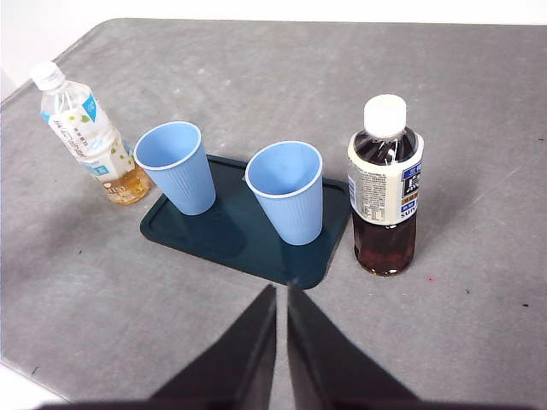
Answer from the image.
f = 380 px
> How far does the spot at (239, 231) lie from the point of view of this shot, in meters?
0.494m
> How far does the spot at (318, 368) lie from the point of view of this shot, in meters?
0.076m
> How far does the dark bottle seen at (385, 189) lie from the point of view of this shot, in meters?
0.315m
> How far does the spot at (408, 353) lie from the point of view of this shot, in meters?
0.372m
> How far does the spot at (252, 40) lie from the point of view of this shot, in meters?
0.790m
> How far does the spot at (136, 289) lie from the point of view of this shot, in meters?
0.472m
